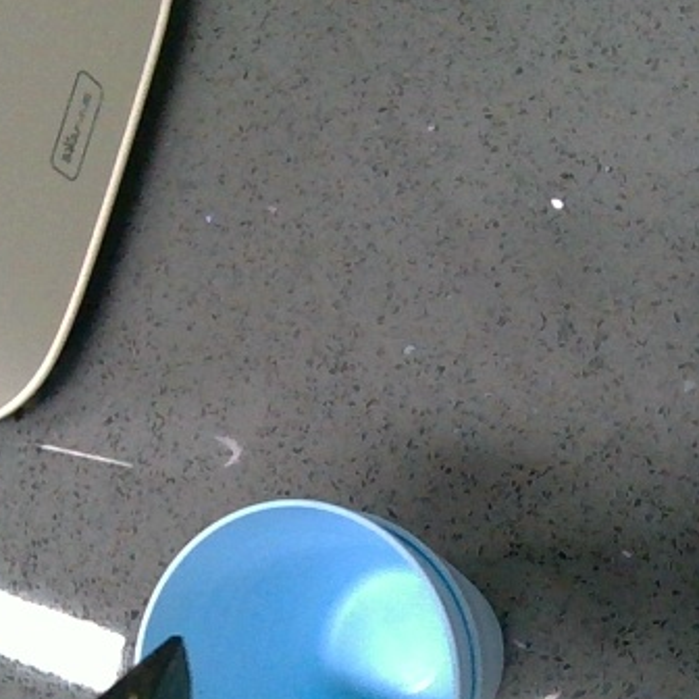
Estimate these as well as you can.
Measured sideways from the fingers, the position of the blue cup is 0.027 metres left.
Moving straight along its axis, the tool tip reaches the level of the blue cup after 0.127 metres.
